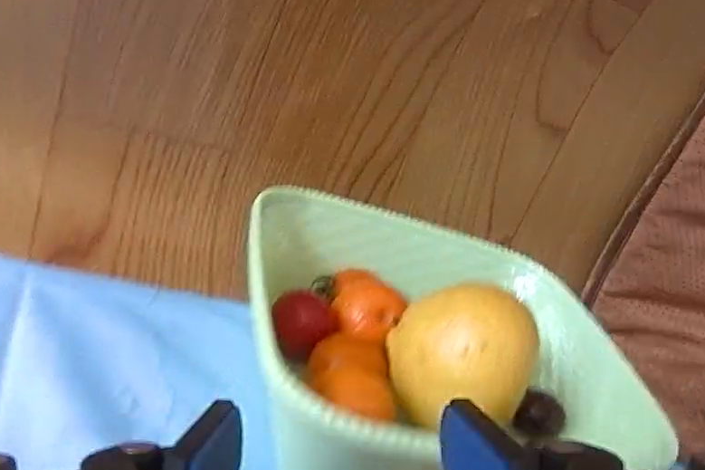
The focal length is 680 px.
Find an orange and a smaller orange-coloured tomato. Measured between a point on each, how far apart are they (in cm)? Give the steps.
Orange: at (337, 349), depth ≈ 26.5 cm
Smaller orange-coloured tomato: at (357, 389), depth ≈ 24.8 cm
Difference across the image ≈ 1.5 cm
Depth difference = 26.5 − 24.8 = 1.7 cm
Straight-line distance = √(difference across the image² + depth difference²) = √(1.5² + 1.7²) = 2.3 cm
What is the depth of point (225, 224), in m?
0.34
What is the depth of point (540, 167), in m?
0.38
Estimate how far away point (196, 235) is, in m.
0.33
